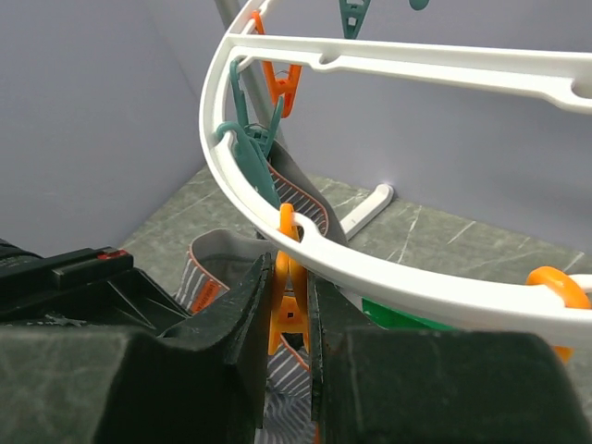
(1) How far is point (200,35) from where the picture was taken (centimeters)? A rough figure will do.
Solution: Roughly 70 cm
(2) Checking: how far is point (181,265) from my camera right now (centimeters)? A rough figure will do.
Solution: Roughly 70 cm
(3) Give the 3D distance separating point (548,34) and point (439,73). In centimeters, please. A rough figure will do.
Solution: Roughly 34 cm
